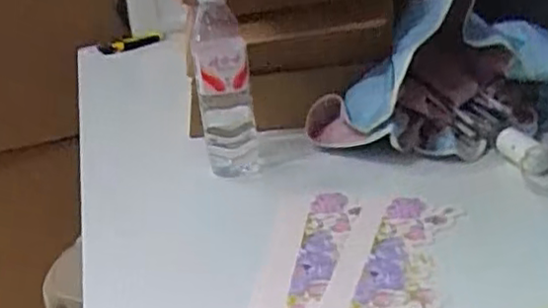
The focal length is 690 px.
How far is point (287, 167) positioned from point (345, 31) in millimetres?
187

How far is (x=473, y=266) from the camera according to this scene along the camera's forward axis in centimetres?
59.8

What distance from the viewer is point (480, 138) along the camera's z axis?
781mm

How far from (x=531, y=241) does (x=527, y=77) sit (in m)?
0.264

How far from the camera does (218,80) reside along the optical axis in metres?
0.766

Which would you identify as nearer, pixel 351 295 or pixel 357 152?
pixel 351 295

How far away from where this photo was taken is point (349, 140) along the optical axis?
82.2 centimetres

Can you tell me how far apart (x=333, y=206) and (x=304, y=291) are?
148 mm

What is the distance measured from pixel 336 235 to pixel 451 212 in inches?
4.76

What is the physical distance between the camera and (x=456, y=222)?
66.9 centimetres

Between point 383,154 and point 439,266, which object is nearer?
point 439,266

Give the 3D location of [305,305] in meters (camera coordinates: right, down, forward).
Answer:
(0.026, 0.125, 0.573)

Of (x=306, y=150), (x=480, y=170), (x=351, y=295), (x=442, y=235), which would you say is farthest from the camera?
(x=306, y=150)

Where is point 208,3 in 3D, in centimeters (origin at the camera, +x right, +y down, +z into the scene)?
(-7.5, -17.4, 79.3)

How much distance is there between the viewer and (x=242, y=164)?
2.634 ft

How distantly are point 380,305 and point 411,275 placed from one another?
0.050 meters

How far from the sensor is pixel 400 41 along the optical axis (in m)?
0.804

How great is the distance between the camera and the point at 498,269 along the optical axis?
23.37 inches

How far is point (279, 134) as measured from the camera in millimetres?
923

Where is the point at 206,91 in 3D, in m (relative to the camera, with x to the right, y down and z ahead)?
(-0.078, -0.073, 0.804)

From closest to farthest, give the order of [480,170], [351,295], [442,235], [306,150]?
1. [351,295]
2. [442,235]
3. [480,170]
4. [306,150]

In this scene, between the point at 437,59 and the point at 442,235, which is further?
the point at 437,59

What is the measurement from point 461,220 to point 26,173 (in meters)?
0.997
